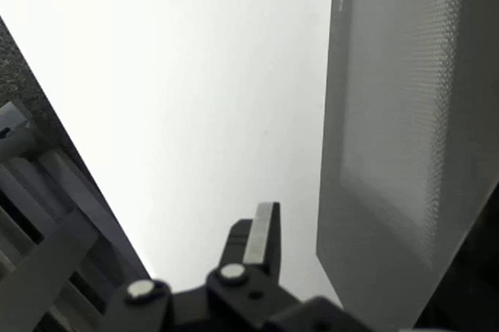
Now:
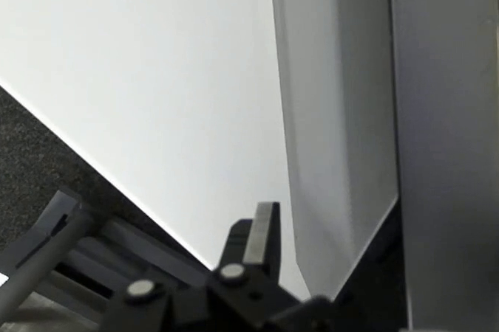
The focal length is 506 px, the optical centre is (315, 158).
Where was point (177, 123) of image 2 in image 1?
[138, 52]
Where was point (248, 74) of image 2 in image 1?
[231, 30]
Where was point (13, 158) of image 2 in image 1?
out of view
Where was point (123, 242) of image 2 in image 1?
[57, 176]
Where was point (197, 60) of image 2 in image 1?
out of view
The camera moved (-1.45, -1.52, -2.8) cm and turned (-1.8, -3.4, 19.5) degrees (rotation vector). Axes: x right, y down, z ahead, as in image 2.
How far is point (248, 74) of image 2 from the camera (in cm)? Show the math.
Same point in image 1: (231, 30)
Lens distortion: small
Corrected for the turn = (231, 30) rotated by (1.8, 3.4, -19.5) degrees = (220, 45)
Disparity in y = 45 - 74 = -29 px
Pixels from centre = 45 - 158 = -113 px
Depth = (focal length × move down - pixels from centre × move ahead) / disparity = (506 × (-1.52) - (-113) × (-2.8)) / (-29) = (-769.12 - 316.4) / (-29) = -1085.52 / (-29) = 37.4 cm
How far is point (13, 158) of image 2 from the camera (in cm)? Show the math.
Same point in image 1: out of view, so can't triangulate
Depth by eye ≈ 121.0 cm
